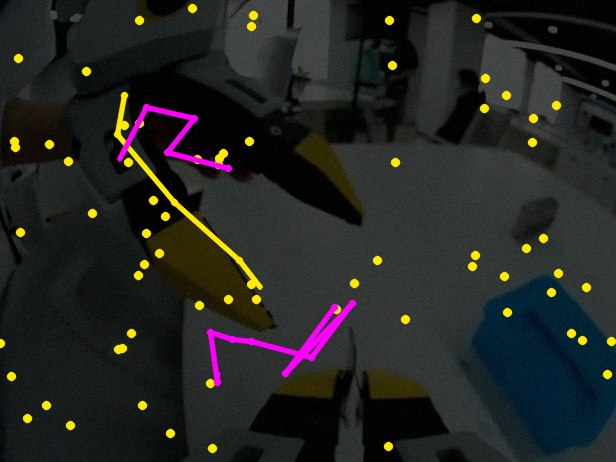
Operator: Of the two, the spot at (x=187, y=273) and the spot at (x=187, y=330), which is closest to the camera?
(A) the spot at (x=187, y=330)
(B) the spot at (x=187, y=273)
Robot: B
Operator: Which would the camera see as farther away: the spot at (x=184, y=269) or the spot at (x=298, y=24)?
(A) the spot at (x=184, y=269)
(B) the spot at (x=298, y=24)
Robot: B
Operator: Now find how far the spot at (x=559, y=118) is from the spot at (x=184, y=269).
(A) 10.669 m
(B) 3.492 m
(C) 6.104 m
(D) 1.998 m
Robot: C
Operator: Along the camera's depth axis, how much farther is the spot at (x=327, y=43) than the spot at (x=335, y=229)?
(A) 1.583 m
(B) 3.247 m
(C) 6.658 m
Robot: B
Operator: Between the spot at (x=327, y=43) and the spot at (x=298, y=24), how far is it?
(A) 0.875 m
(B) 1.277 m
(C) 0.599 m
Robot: C
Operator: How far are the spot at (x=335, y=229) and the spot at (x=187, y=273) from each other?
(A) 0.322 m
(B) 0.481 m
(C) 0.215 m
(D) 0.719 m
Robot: A
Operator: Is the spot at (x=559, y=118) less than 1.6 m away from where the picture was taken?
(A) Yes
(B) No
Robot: B
